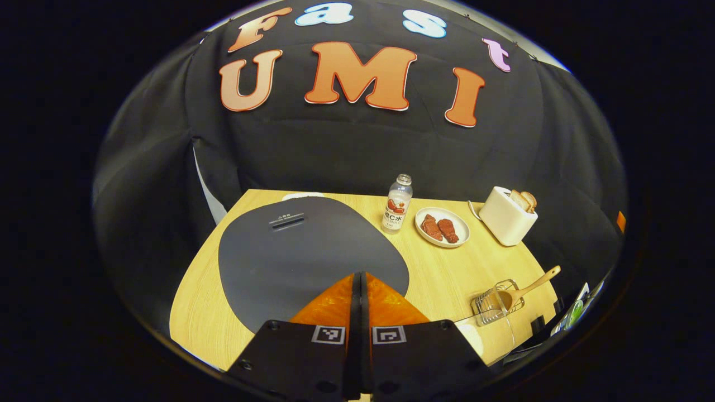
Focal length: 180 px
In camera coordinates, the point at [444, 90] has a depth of 0.472 m.
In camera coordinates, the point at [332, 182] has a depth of 0.731 m.
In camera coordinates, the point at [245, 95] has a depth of 0.471 m.
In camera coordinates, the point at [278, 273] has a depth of 0.160 m.
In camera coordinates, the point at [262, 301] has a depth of 0.126 m.
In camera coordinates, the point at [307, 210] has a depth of 0.262 m.
